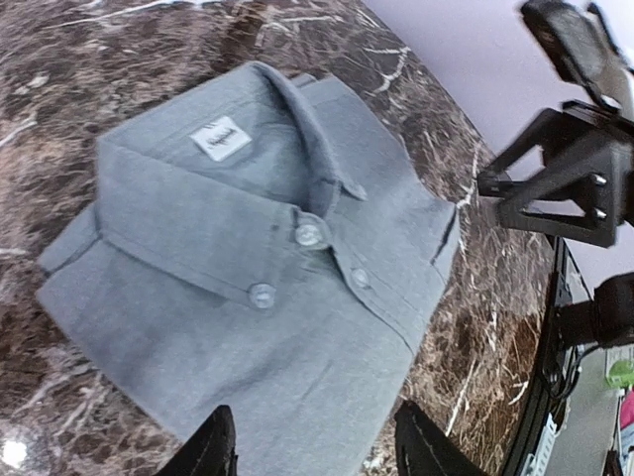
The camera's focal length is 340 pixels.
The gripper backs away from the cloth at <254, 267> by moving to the right.
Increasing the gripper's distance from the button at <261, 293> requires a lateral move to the right.
